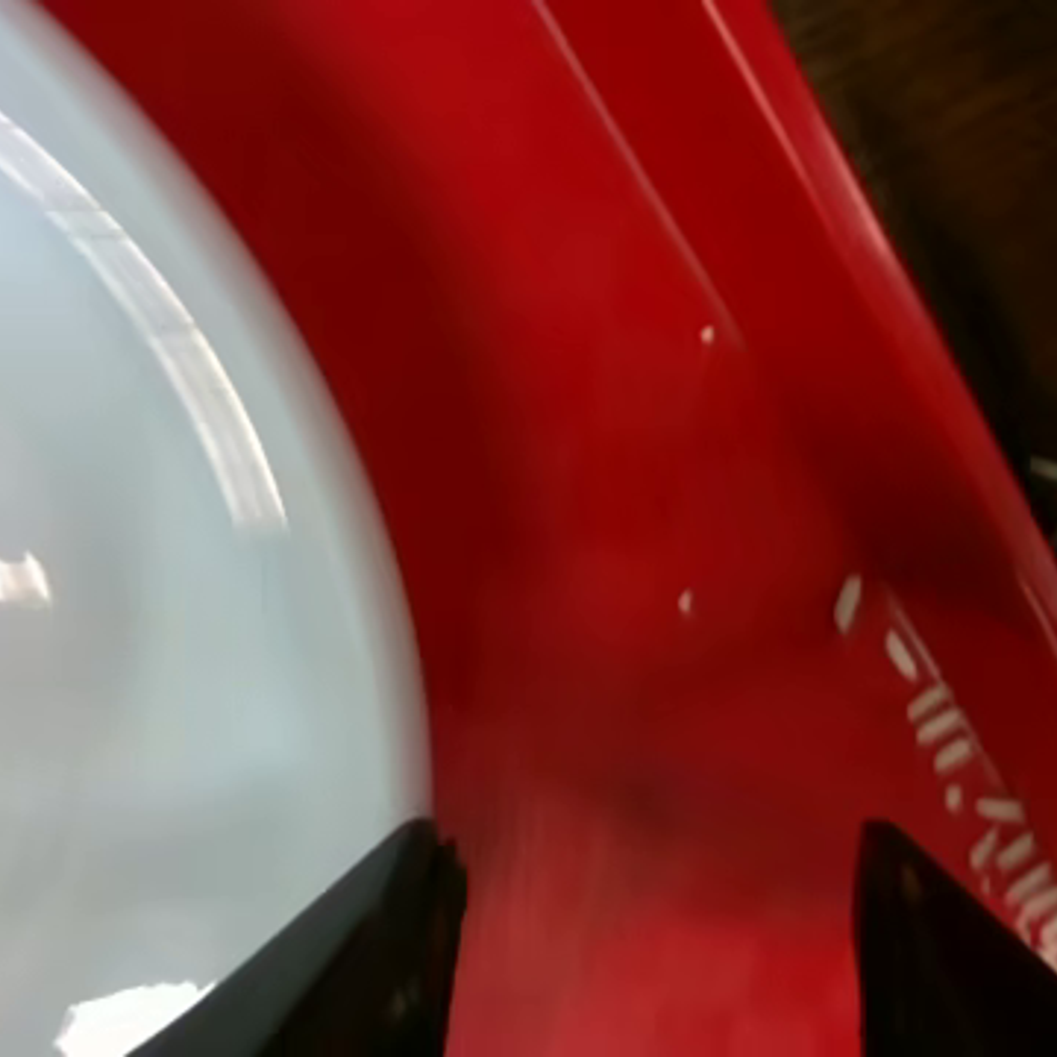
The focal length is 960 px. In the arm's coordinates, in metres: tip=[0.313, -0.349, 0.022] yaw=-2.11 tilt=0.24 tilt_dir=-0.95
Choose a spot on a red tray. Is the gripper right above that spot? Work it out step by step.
Red tray: at (750, 626)
Spot straight below the gripper: (628, 745)
Offset right in the picture ≈ 0.015 m
Offset up in the picture ≈ 0.016 m
Picture right, in the arm's axes = (cos(yaw), sin(yaw)) = (cos(-2.11), sin(-2.11)) = (-0.513, -0.858)
Picture up, in the arm's axes = (-sin(yaw), cos(yaw)) = (0.858, -0.513)
Move = offset right × picture right + offset up × picture up = 0.015 × (-0.513, -0.858) + 0.016 × (0.858, -0.513) = (0.006, -0.021) m
Goal = tip + move = (0.313, -0.349) + (0.006, -0.021) = (0.319, -0.370) m
Length of the move = √(0.006² + (-0.021)²) = 0.022 m
Lined up (within 0.02 m)? 0.022 ≥ 0.02, so no
